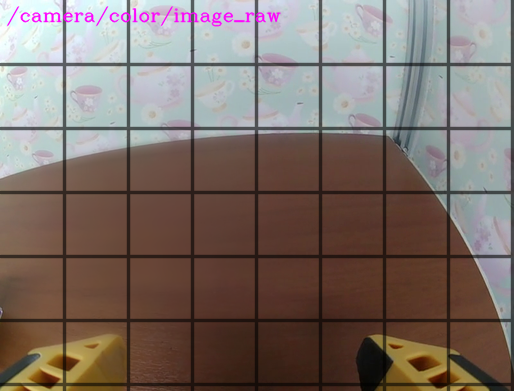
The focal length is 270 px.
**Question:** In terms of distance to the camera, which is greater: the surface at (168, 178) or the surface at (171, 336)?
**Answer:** The surface at (168, 178).

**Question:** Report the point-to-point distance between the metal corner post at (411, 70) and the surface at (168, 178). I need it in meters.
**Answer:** About 0.424 metres.

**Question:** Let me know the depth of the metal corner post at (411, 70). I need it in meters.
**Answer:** About 0.347 metres.

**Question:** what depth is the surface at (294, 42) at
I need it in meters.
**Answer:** About 0.340 metres.

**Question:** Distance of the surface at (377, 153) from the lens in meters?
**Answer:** About 0.362 metres.

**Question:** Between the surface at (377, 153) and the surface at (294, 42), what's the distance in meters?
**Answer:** About 0.209 metres.

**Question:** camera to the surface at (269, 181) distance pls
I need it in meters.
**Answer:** About 0.314 metres.

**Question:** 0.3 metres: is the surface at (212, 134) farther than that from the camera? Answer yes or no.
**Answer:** Yes.

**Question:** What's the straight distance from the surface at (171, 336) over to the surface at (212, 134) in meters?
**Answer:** About 0.338 metres.

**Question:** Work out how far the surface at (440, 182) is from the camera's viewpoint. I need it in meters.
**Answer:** About 0.357 metres.

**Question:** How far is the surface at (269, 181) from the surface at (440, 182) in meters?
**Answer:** About 0.292 metres.

